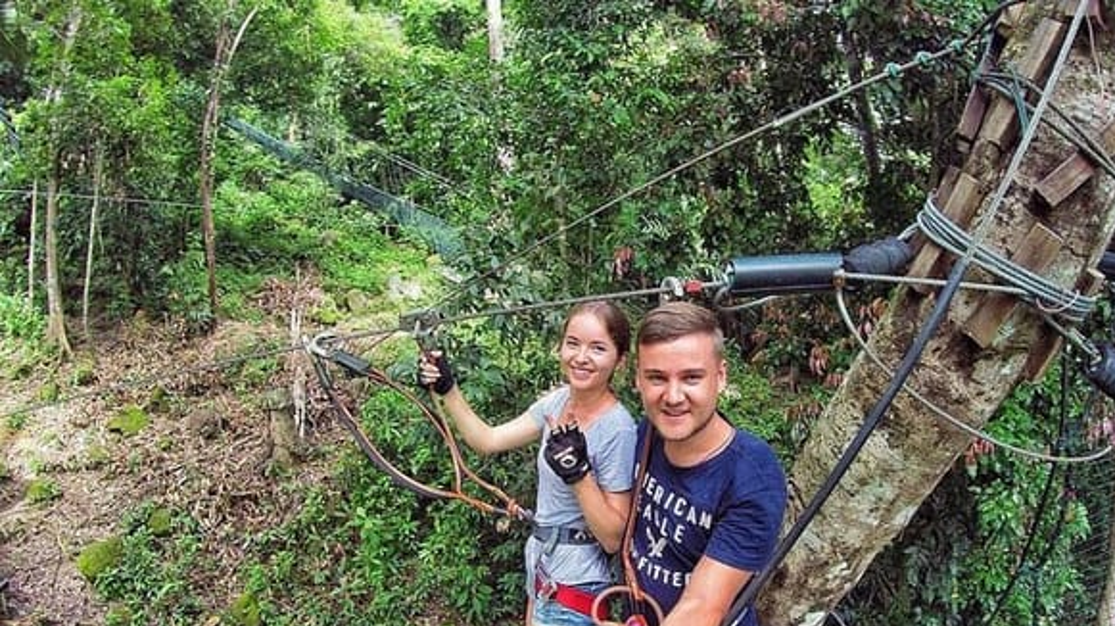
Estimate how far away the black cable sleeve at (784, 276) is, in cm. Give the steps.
Opposite edges: (725, 275), (842, 268)
Actual span ≈ 25.2 cm
Span in pixels = √((842 - 725)² + (275 - 268)²) = 117 px
Focal length ≈ 840 px
Distance from the camera = focal length · actual span / span in pixels = 840 · 25.2 / 117 = 180.9 cm
